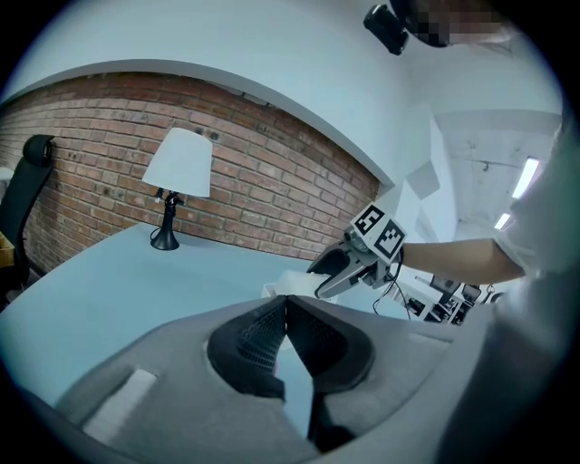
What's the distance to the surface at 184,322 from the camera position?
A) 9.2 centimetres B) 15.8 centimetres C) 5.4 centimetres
C)
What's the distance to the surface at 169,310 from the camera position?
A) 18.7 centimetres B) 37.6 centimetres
A)
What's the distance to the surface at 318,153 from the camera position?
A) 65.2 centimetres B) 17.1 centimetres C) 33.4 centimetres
A)
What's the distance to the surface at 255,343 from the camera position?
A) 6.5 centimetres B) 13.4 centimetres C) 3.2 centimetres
A)
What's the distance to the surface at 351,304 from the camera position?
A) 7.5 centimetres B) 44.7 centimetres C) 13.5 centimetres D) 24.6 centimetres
B)
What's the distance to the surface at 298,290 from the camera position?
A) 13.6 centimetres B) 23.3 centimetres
B)
